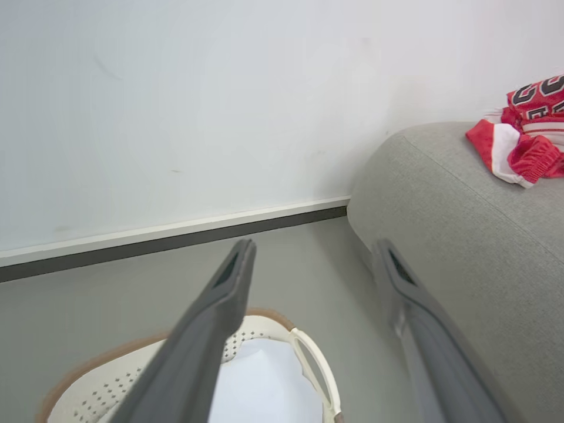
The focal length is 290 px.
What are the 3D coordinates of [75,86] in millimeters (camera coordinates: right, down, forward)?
(-280, -170, 409)

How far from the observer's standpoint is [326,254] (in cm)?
70.6

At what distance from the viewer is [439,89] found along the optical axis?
0.657 meters

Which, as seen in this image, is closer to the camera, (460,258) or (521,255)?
(521,255)

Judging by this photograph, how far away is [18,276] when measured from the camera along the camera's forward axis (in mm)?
547

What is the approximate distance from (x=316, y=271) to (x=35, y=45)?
0.594m

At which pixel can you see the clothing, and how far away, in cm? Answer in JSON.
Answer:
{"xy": [552, 123], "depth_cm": 37.3}

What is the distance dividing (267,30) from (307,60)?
0.086 metres

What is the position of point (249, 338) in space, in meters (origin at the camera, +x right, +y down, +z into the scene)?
(-0.048, 0.192, 0.428)

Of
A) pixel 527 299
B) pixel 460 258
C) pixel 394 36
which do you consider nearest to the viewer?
pixel 527 299

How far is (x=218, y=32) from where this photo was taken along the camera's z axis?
43.1 centimetres

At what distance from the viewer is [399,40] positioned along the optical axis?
542mm

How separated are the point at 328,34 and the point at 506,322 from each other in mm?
517

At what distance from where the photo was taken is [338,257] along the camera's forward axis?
2.301ft

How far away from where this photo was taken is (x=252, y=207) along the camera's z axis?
674 mm

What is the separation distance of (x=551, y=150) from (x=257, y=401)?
523 mm

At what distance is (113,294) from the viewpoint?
554 millimetres

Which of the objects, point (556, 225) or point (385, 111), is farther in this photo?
point (385, 111)
